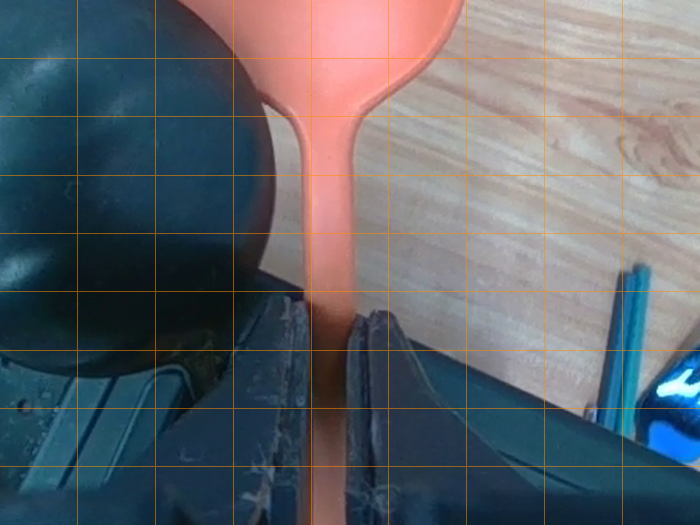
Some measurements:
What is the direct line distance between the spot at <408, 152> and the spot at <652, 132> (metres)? 0.075 m
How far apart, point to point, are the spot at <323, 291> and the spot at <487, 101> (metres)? 0.174 m
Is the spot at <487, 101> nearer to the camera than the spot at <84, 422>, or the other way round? The spot at <84, 422>
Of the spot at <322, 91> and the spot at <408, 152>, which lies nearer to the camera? The spot at <322, 91>
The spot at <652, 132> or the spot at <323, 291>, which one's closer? The spot at <323, 291>
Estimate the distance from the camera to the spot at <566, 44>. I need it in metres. 0.300 m
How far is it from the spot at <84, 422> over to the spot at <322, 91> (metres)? 0.062 m
